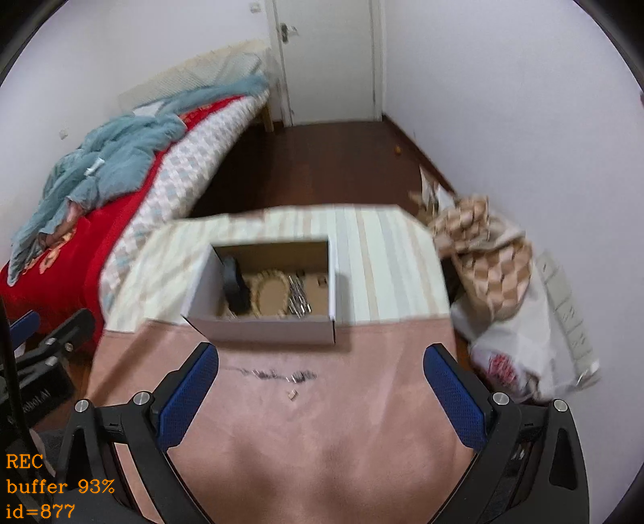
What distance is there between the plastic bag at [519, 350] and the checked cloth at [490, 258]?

Roughly 30.0 centimetres

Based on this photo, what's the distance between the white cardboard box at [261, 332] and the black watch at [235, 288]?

Roughly 7.3 centimetres

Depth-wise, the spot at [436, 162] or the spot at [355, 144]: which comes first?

The spot at [436, 162]

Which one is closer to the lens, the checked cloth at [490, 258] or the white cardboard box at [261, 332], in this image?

The white cardboard box

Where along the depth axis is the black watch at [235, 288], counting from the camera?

Roughly 31.6 centimetres

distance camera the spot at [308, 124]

Roughly 203.1 centimetres

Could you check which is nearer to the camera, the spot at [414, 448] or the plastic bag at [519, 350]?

The spot at [414, 448]

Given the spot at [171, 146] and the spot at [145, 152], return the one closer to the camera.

The spot at [145, 152]

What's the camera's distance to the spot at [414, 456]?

Roughly 20.9 centimetres

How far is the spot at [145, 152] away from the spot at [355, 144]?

Roughly 146.7 centimetres

